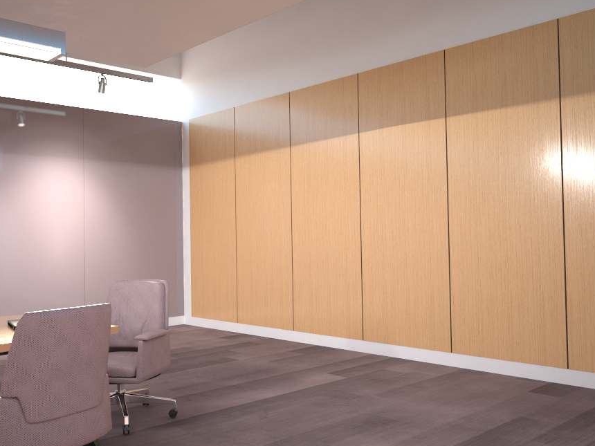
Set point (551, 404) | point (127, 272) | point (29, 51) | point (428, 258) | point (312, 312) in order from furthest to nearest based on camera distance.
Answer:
1. point (127, 272)
2. point (312, 312)
3. point (428, 258)
4. point (551, 404)
5. point (29, 51)

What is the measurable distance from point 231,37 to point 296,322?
395cm

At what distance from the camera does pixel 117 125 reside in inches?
333

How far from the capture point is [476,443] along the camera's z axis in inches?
145

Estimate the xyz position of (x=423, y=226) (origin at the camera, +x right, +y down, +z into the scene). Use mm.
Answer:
(1249, 34, 6104)

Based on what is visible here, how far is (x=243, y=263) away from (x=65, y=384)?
546cm

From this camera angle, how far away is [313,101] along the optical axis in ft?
23.6

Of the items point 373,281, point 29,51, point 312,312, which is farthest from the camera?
point 312,312

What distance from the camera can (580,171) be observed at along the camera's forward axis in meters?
5.04

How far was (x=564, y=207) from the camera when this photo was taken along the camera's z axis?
16.8ft

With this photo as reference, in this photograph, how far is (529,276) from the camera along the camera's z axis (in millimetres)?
5330

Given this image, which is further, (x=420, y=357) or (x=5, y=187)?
(x=5, y=187)

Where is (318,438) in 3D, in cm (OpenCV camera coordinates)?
(13, 133, 380)

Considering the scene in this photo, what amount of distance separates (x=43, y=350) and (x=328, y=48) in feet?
17.5

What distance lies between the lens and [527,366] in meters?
5.35

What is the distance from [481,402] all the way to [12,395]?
333 centimetres

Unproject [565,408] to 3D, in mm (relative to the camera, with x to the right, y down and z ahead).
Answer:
(1906, 1319, 4408)

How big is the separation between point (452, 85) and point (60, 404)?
4.61m

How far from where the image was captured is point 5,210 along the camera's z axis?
738cm

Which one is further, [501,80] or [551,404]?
[501,80]

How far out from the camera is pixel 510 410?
14.3 feet

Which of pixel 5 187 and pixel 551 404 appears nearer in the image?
pixel 551 404

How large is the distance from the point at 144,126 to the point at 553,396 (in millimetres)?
6387
